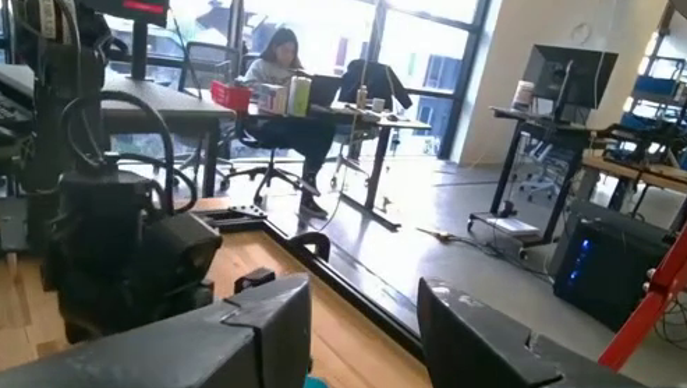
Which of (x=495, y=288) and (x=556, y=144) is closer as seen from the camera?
(x=495, y=288)

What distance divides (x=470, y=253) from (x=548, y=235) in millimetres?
655

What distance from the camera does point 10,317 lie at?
0.517m

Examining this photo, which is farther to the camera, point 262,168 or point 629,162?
point 262,168

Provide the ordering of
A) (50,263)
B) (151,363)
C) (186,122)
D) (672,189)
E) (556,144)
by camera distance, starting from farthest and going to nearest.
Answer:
(556,144) → (672,189) → (186,122) → (50,263) → (151,363)

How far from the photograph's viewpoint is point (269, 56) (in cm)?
317.8

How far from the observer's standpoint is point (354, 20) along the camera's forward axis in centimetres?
418.5

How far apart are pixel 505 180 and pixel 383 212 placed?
103.7cm

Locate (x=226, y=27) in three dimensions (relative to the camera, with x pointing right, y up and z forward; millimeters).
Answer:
(-919, 1301, 3562)

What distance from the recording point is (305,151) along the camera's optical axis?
317.4 cm

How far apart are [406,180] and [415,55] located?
1342mm

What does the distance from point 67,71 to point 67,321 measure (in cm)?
22.3

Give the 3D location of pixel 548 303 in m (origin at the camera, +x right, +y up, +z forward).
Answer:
(1.257, -0.674, 2.786)

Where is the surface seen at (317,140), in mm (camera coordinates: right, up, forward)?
(-183, 365, 3125)

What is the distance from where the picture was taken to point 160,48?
3310mm

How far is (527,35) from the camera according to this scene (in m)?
5.200

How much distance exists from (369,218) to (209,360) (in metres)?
3.537

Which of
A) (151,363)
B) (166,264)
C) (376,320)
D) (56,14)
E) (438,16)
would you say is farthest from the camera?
(438,16)

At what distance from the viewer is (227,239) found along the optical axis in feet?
2.736

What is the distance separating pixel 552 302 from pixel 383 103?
1789 mm

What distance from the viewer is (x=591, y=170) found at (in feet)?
10.159

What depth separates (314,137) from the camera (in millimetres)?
3101

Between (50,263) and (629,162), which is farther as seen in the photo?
(629,162)
